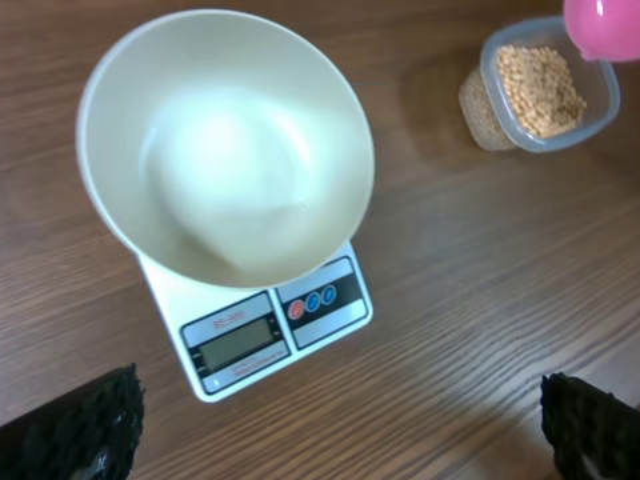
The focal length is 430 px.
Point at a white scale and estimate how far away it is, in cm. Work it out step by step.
Position in the image: (243, 332)
Edges: (170, 333), (355, 257)
Span in pixels = sqrt((355 - 170)^2 + (333 - 257)^2) = 200 px
True span ≈ 15.0 cm
Distance = focal length * true span / span in pixels = 430 * 15.0 / 200 = 32.2 cm
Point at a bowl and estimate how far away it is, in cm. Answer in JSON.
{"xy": [226, 139], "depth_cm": 31.0}
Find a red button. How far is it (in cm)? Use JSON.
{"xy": [296, 307], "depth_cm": 33.6}
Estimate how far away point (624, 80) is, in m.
0.562
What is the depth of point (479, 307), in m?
0.427
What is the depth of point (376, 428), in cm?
37.1
